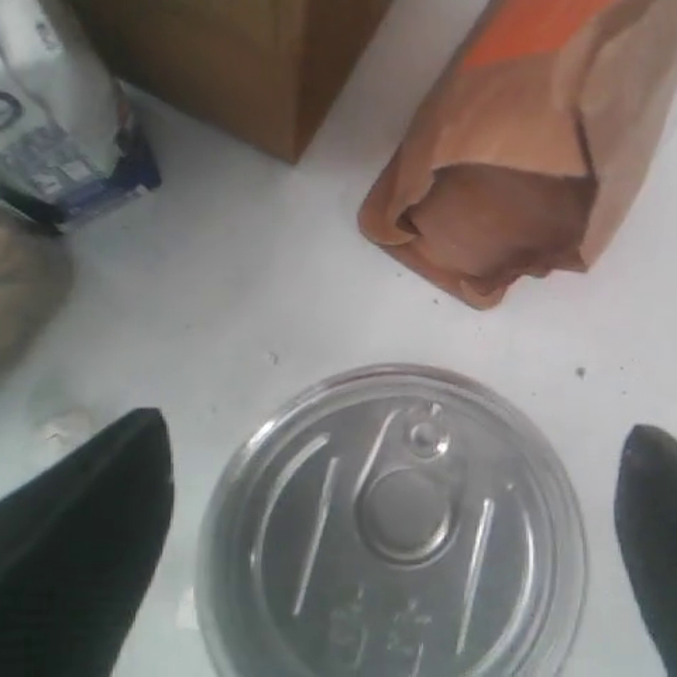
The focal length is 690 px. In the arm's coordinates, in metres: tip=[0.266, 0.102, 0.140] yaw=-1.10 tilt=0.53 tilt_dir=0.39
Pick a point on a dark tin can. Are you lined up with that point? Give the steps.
Dark tin can: at (395, 523)
Where the gripper would land: (396, 487)
Offset right in the image ≈ 0.000 m
Offset up in the image ≈ -0.007 m
Image right, in the arm's axes = (cos(yaw), sin(yaw)) = (cos(-1.10), sin(-1.10)) = (0.454, -0.891)
Image up, in the arm's axes = (-sin(yaw), cos(yaw)) = (0.891, 0.454)
Move = offset right × image right + offset up × image up = 0.000 × (0.454, -0.891) + (-0.007) × (0.891, 0.454) = (-0.006, -0.003) m
Goal = tip + move = (0.266, 0.102) + (-0.006, -0.003) = (0.260, 0.099) m
Distance to move = √((-0.006)² + (-0.003)²) = 0.007 m
Lined up (within 0.02 m)? 0.007 < 0.02, so yes
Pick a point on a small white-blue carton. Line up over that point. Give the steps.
Small white-blue carton: at (55, 126)
Where the gripper would land: (396, 487)
Offset right in the image ≈ -0.090 m
Offset up in the image ≈ 0.088 m
Image right, in the arm's axes = (cos(yaw), sin(yaw)) = (cos(-1.10), sin(-1.10)) = (0.454, -0.891)
Image up, in the arm's axes = (-sin(yaw), cos(yaw)) = (0.891, 0.454)
Move = offset right × image right + offset up × image up = -0.090 × (0.454, -0.891) + 0.088 × (0.891, 0.454) = (0.038, 0.120) m
Goal = tip + move = (0.266, 0.102) + (0.038, 0.120) = (0.304, 0.222) m
Distance to move = √(0.038² + 0.120²) = 0.126 m
Lined up already (within 0.02 m)? 0.126 ≥ 0.02, so no
